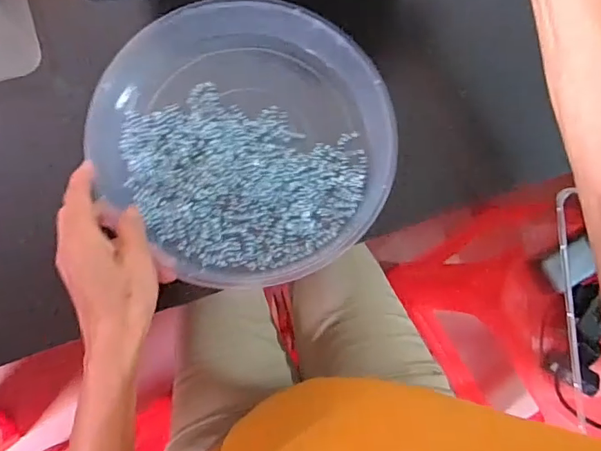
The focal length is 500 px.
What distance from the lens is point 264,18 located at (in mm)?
433

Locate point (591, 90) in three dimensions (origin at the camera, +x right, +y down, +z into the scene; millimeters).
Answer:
(193, -89, 320)

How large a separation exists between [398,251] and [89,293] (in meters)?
0.949

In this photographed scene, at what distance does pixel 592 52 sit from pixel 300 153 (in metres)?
0.228

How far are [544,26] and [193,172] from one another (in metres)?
0.288

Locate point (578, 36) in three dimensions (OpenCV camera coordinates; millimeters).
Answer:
(184, -125, 320)

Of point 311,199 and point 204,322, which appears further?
point 204,322

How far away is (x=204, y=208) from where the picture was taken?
417 mm

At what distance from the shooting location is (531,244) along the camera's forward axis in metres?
0.711

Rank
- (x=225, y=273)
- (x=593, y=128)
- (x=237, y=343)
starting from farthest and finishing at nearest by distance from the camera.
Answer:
1. (x=237, y=343)
2. (x=225, y=273)
3. (x=593, y=128)

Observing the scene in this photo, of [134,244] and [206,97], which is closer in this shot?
[134,244]

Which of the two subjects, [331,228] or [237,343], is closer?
[331,228]

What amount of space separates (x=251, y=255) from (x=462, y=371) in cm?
72.5

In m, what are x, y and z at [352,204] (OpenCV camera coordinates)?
(0.044, -0.018, 0.423)

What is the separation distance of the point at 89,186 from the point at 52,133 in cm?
14.2

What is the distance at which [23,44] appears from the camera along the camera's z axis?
0.426 m

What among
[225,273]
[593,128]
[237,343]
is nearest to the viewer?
[593,128]

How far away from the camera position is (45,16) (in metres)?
0.463

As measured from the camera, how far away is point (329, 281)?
625mm

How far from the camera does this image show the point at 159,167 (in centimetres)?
42.1

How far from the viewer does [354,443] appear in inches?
13.23

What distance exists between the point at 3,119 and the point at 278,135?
24.5 centimetres

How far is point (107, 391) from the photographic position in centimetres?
33.4
